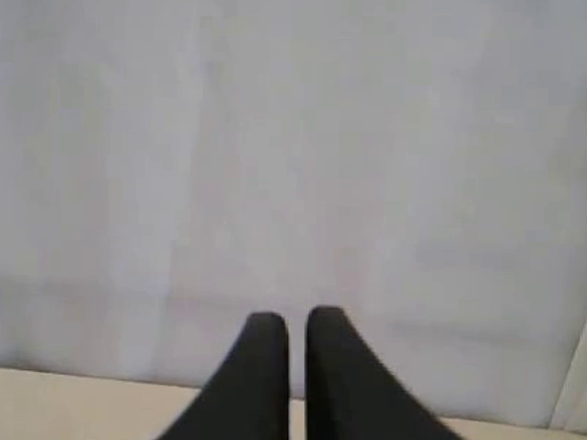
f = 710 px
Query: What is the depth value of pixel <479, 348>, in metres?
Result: ~0.842 m
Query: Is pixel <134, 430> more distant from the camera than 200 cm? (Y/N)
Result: N
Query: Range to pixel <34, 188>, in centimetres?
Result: ~78.9 cm
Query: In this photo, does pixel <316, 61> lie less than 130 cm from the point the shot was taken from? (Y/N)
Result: Y
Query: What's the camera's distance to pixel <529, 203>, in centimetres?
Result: ~78.5 cm
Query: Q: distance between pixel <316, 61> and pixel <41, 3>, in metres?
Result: ~0.289 m
